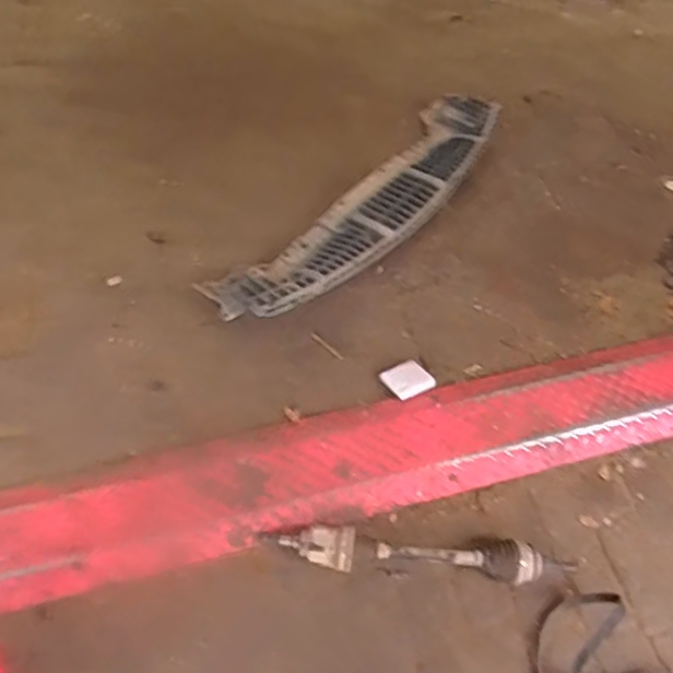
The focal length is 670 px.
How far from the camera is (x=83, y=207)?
192.3 cm

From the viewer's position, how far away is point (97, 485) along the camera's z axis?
4.825 ft

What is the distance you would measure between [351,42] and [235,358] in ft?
4.091

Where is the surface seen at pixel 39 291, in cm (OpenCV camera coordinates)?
(-79.6, -12.2, 179.1)

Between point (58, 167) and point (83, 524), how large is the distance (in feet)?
3.695

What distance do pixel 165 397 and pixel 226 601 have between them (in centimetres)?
53.1

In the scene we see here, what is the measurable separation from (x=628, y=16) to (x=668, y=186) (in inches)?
29.25

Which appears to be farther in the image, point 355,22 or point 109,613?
point 355,22

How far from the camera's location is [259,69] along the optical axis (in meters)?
2.170

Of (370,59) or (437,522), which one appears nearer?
(437,522)

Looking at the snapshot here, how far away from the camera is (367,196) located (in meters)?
1.875

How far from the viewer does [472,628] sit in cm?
131.7

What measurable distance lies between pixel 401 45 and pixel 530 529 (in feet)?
5.407

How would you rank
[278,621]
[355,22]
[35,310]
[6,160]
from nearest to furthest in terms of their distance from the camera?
[278,621]
[35,310]
[6,160]
[355,22]

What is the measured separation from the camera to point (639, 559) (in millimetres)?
1375

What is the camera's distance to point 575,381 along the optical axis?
5.133ft

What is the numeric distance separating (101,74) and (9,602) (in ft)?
5.479

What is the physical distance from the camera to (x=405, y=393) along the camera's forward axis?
61.84 inches

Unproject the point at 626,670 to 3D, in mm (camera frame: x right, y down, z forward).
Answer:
(547, 630, 1259)

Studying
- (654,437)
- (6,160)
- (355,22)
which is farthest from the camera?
(355,22)

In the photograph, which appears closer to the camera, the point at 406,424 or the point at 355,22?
the point at 406,424

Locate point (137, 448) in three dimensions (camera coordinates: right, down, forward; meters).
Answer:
(-0.474, 0.266, 1.589)

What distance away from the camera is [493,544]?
1.407m
